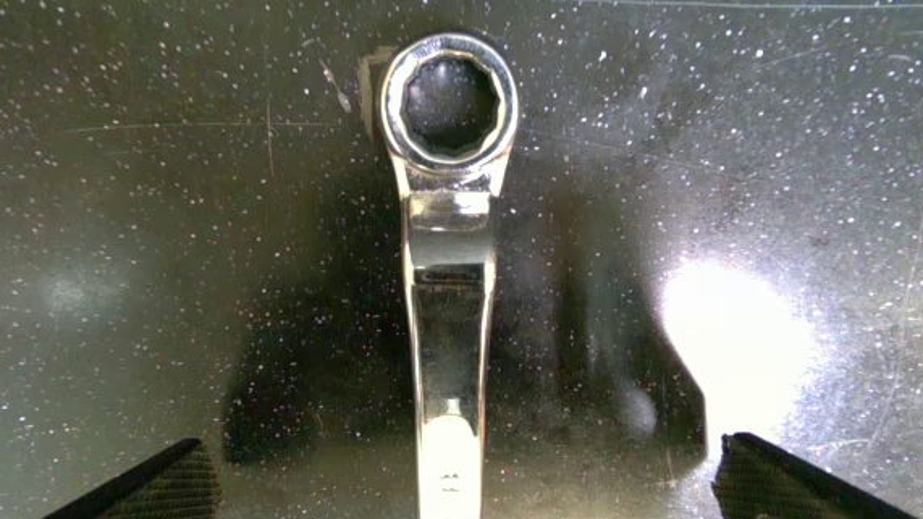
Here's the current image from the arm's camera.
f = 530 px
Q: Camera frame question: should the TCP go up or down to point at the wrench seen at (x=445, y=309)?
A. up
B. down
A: A. up
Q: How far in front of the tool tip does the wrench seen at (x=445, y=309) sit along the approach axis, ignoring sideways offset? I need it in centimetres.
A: 0.8 centimetres
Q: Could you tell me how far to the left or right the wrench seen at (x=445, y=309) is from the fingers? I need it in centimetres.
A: left by 0.2 centimetres
